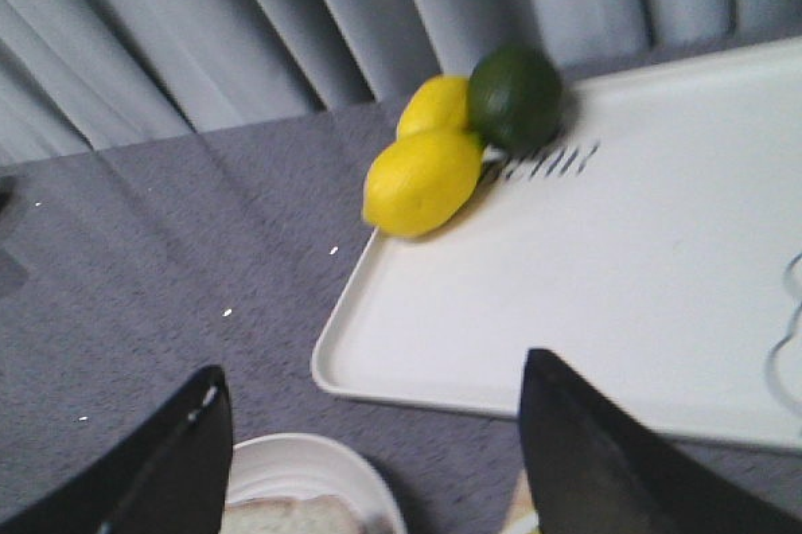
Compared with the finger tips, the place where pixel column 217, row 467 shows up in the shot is lower.
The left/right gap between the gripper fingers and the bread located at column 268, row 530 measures 1.9 inches to the left.
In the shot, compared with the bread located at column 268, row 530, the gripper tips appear higher.
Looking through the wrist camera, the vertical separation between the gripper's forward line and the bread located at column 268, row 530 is 6.3 inches down.
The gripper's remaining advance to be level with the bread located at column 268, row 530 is 5.2 inches.
